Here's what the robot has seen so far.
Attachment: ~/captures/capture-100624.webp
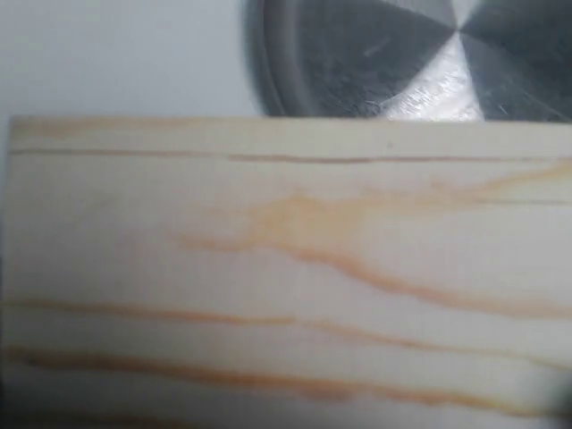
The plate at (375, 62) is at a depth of 0.28 m.
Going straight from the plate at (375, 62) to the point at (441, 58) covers 0.04 m.
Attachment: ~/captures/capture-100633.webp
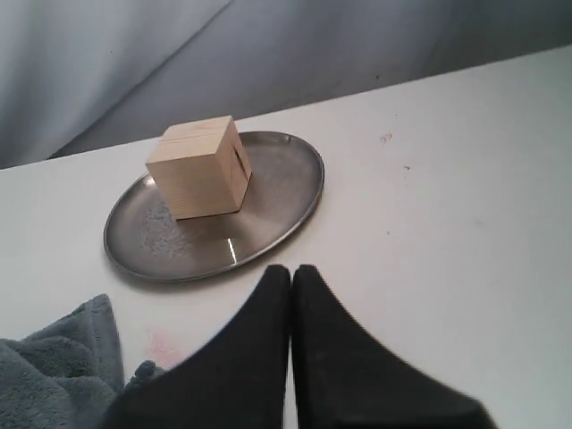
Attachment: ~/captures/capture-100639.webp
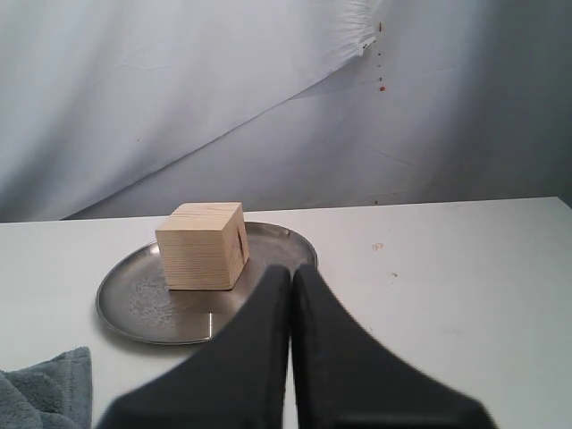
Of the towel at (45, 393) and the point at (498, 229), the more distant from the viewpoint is the point at (498, 229).
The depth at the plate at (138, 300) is 0.51 m.
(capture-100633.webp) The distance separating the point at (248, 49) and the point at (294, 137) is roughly 0.39 m.
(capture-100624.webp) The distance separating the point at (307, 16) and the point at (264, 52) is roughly 0.04 m.
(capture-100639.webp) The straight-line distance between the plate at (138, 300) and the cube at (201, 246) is 0.10 m.
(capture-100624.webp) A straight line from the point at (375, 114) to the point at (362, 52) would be 0.04 m long.
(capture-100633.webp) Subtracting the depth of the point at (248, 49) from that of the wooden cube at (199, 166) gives -0.41 m.
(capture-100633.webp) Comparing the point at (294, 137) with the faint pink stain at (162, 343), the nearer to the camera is the faint pink stain at (162, 343).
